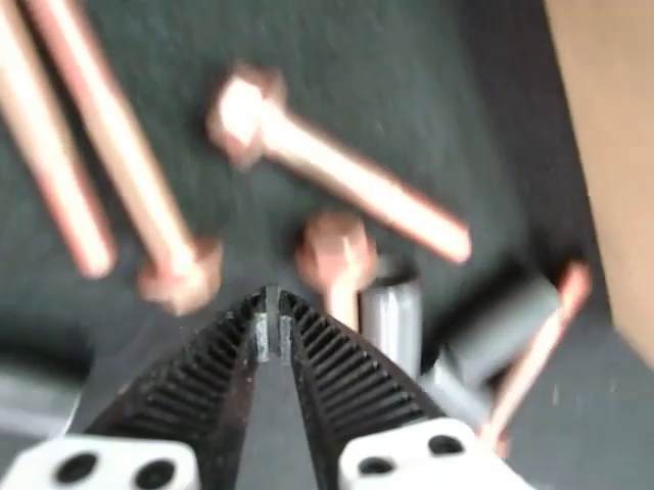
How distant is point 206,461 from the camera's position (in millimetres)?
77

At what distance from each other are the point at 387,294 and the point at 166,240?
59 millimetres

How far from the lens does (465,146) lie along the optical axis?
4.72 inches

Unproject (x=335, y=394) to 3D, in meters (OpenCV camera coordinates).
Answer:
(0.004, 0.032, 0.094)

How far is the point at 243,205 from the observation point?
0.404 ft

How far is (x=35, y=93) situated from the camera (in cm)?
9.6

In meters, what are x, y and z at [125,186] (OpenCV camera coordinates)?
(-0.043, -0.012, 0.106)

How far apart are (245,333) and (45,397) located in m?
0.059

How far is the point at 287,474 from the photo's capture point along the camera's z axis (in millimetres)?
172

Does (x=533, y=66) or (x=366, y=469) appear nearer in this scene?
(x=366, y=469)

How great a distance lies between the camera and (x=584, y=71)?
0.109m

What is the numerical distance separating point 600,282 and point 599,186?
34 mm

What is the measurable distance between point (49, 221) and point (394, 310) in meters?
0.094

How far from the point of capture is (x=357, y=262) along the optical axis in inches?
4.69

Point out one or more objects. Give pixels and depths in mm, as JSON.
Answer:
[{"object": "sleeve", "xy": [393, 307], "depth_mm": 127}]

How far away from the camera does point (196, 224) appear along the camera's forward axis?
0.125 meters

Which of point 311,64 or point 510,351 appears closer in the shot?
point 311,64

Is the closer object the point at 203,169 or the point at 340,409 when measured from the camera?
the point at 340,409
